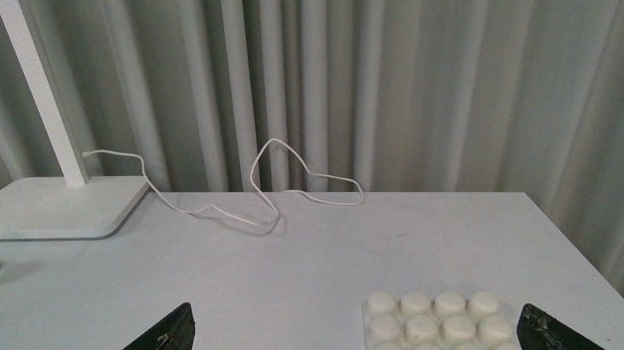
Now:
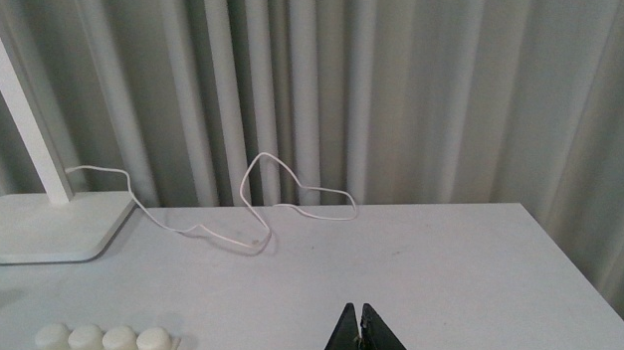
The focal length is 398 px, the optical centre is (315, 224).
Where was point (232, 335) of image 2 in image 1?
[241, 305]
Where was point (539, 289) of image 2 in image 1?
[542, 269]
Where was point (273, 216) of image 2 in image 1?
[281, 200]
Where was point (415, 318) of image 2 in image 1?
[419, 293]
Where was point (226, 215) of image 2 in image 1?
[236, 199]
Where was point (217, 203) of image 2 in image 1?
[227, 189]
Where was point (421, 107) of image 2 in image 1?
[428, 97]
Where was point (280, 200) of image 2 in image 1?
[288, 186]
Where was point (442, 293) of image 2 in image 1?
[446, 272]
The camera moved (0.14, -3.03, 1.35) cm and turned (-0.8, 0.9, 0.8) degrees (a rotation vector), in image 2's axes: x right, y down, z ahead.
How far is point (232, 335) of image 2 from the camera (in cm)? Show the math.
In image 1: (241, 305)
Lens distortion: small
Without the rotation = (241, 305) rotated by (0.8, -0.9, -0.8) degrees = (236, 301)
Shift in y = 301 - 335 = -34 px
Pixels from centre = 301 - 224 = 77 px
Depth = (focal length * move down - pixels from centre * move ahead) / shift = (398 * (-3.03) - 77 * 1.35) / (-34) = (-1205.94 - 103.95) / (-34) = -1309.89 / (-34) = 38.5 cm
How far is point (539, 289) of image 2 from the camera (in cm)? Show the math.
In image 1: (542, 269)
Lens distortion: small
Without the rotation = (542, 269) rotated by (0.8, -0.9, -0.8) degrees = (534, 260)
Shift in y = 260 - 289 = -29 px
Pixels from centre = 260 - 224 = 36 px
Depth = (focal length * move down - pixels from centre * move ahead) / shift = (398 * (-3.03) - 36 * 1.35) / (-29) = (-1205.94 - 48.6) / (-29) = -1254.54 / (-29) = 43.3 cm
